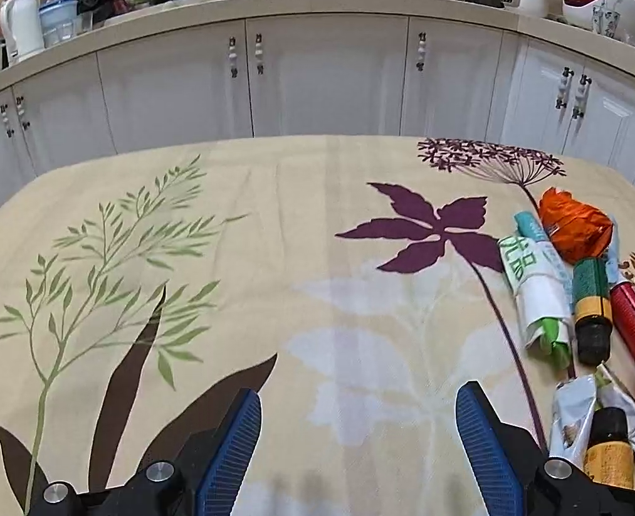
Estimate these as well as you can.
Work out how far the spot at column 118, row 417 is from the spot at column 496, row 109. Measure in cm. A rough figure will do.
125

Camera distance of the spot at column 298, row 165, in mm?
345

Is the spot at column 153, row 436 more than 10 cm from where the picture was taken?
yes

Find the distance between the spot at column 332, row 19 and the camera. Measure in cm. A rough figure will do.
89

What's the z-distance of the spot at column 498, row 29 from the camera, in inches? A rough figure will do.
35

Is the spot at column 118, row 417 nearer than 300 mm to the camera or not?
yes

